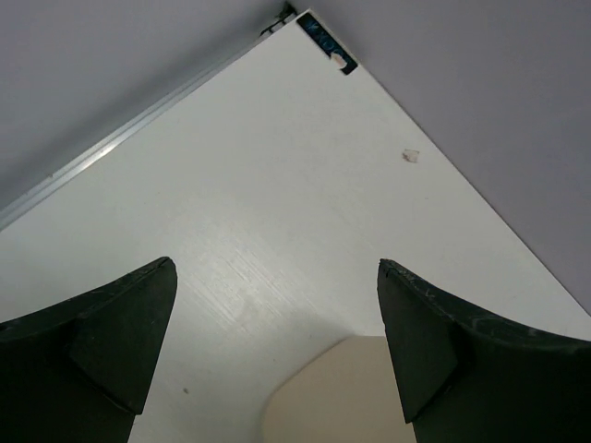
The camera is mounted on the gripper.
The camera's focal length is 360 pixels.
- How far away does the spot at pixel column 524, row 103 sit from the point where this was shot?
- 436 millimetres
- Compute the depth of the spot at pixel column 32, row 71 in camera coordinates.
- 294 millimetres
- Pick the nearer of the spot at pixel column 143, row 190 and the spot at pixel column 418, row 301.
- The spot at pixel column 418, row 301
